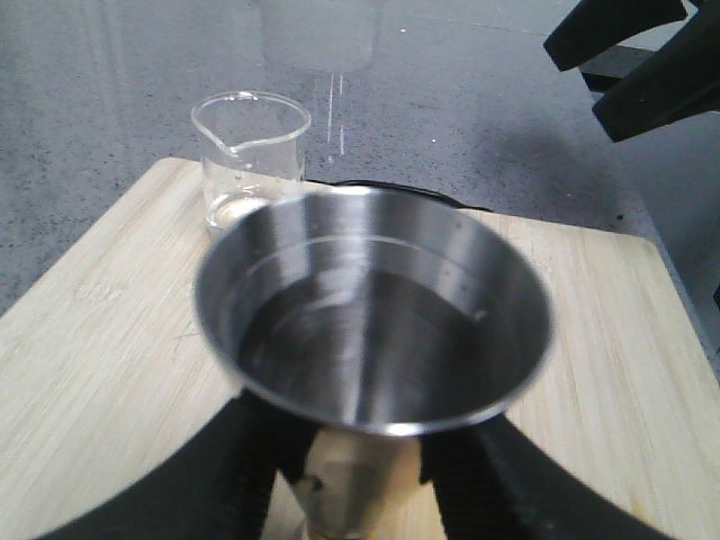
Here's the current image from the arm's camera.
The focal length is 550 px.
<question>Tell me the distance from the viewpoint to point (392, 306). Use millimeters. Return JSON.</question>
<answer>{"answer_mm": 105}</answer>
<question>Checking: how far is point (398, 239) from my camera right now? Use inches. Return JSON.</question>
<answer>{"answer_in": 4.0}</answer>
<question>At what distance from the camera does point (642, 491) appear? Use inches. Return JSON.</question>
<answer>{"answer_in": 7.1}</answer>
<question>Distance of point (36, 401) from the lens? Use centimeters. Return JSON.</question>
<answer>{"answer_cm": 18.5}</answer>
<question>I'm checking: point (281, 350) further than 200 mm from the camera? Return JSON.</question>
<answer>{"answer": false}</answer>
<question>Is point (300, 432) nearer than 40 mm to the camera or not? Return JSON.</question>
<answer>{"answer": false}</answer>
